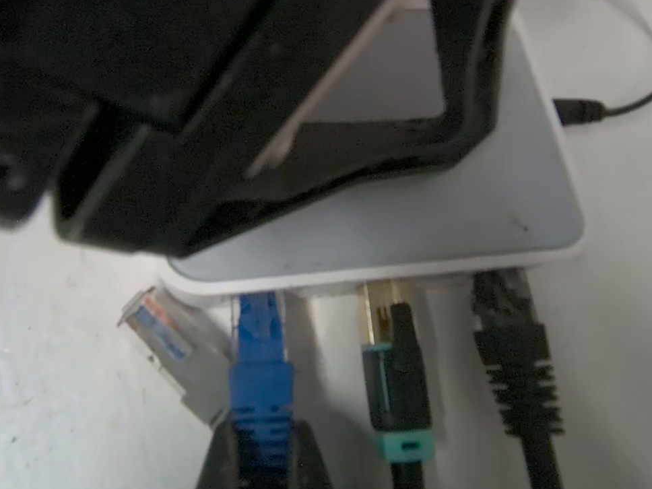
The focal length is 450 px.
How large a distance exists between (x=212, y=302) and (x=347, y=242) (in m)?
0.034

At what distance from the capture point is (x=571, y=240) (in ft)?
0.377

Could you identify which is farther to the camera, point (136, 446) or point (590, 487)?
point (590, 487)

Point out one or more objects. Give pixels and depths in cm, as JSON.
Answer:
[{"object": "blue plug", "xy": [258, 368], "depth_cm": 9.8}]

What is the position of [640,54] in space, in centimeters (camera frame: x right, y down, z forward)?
(10.8, -6.3, 16.9)

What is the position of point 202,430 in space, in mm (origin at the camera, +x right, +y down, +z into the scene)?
(-29, 39, 107)

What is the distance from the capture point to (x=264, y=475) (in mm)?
94

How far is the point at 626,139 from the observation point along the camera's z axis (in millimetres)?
157

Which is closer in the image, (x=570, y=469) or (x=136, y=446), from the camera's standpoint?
(x=136, y=446)

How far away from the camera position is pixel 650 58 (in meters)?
0.169

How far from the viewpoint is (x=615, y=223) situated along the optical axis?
0.487 ft

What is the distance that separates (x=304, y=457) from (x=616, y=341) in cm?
9.8

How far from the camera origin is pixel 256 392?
9.7 cm

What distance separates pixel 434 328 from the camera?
127mm

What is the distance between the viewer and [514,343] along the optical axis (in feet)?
0.375

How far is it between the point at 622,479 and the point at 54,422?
13.6 centimetres

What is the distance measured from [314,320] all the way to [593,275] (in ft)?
0.268
